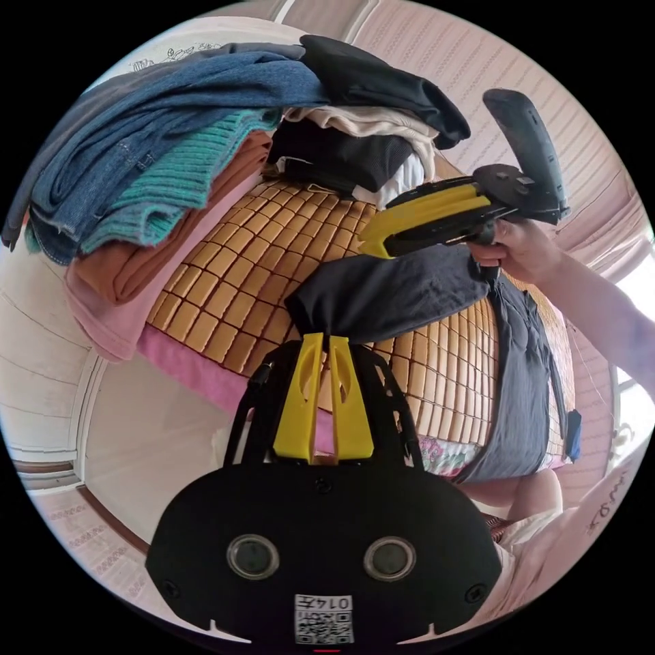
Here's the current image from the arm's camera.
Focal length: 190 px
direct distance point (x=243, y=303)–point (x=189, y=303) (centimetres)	5.9
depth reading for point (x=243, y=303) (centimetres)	19.4
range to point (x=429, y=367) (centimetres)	22.2
